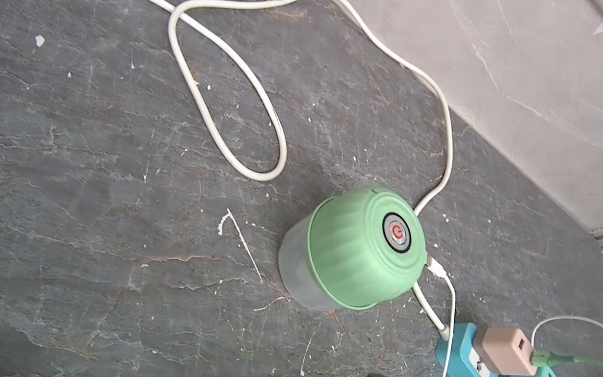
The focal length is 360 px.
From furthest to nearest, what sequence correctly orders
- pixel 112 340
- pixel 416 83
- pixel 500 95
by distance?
pixel 500 95, pixel 416 83, pixel 112 340

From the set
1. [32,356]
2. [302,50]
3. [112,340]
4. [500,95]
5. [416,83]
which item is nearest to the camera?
[32,356]

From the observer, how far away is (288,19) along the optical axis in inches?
18.78

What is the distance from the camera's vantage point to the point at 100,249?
0.845 ft

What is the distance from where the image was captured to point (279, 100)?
41.5 cm

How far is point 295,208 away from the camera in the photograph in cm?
37.2

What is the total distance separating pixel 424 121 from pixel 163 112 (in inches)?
15.86

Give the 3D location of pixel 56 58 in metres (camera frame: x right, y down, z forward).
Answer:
(-0.203, -0.100, 0.289)

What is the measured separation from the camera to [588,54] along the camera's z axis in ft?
1.88

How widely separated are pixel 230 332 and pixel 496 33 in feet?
1.84

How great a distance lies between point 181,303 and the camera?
0.28 m

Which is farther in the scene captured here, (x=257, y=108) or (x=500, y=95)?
(x=500, y=95)

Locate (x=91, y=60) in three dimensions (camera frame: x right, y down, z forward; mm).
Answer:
(-183, -104, 306)

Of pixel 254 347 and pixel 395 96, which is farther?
pixel 395 96

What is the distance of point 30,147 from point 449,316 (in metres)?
0.46

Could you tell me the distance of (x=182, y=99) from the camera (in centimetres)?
34.2

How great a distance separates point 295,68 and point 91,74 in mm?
232

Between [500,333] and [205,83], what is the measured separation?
1.280 feet

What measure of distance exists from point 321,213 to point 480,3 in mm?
444

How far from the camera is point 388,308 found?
39.7cm

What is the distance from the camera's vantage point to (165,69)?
1.127 ft

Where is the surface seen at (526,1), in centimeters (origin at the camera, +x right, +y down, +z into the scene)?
(31.6, -24.6, 53.6)

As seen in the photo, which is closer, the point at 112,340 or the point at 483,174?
the point at 112,340
